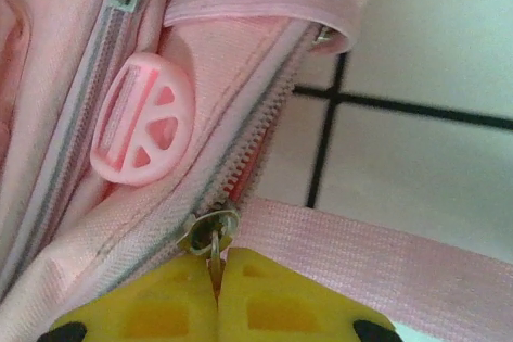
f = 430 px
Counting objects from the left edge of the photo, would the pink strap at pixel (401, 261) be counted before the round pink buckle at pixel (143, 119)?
no
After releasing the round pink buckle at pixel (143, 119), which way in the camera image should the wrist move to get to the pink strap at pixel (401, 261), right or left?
right
